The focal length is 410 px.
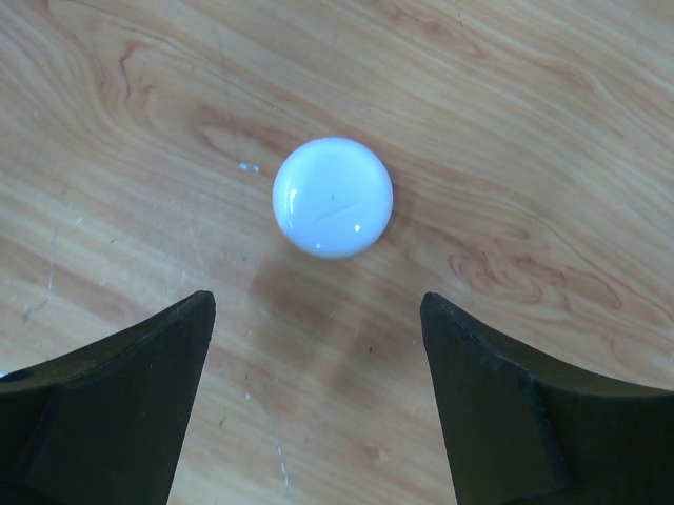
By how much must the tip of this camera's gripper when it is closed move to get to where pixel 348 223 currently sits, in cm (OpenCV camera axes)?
(1.2, -3.0, 1.5)

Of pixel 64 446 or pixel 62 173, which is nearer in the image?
pixel 64 446

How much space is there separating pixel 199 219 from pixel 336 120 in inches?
2.95

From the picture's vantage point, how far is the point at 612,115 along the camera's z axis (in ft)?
0.588

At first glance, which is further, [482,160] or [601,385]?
[482,160]

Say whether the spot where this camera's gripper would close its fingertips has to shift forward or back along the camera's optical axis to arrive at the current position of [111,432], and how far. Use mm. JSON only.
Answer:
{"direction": "back", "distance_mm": 68}

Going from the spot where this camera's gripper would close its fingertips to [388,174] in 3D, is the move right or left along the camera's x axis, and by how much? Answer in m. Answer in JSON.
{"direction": "right", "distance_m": 0.030}

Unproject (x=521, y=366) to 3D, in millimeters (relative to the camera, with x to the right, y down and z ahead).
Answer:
(38, 24, 83)

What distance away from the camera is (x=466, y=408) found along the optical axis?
10.2cm

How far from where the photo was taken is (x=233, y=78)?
0.177 metres

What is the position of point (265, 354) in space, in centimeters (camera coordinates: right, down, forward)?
(-3.1, 4.8, 18.9)

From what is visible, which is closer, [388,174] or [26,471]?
[26,471]

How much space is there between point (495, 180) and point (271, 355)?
128mm

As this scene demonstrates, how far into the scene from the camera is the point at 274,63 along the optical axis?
0.580 feet

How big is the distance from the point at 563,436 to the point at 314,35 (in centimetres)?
17.2

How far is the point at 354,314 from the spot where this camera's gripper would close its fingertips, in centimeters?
4.2

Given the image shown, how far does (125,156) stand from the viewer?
18.0 centimetres

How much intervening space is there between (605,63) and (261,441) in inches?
9.07

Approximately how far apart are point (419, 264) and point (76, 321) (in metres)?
0.160

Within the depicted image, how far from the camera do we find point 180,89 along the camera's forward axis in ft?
0.583

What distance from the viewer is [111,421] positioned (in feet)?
0.266

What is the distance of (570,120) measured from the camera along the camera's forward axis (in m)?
0.179

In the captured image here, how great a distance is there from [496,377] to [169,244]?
0.491 ft

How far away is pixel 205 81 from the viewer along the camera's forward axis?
0.177 m

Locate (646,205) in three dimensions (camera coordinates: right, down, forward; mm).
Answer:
(141, -20, 183)
